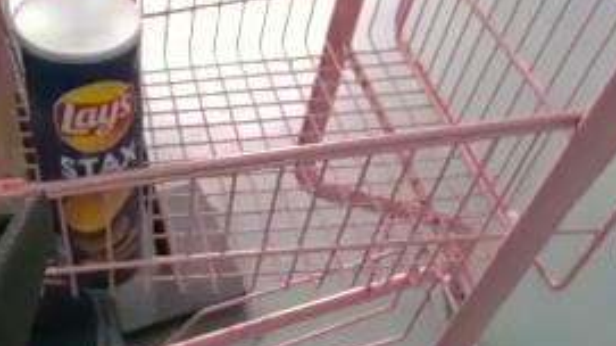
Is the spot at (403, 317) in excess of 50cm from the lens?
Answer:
Yes.
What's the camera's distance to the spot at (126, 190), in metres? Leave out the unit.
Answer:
0.459
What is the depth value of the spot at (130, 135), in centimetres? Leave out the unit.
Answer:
44.9
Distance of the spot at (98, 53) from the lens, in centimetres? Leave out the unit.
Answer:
39.4
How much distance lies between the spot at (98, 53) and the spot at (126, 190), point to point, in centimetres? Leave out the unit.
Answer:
9.8
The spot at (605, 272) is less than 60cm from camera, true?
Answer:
No.
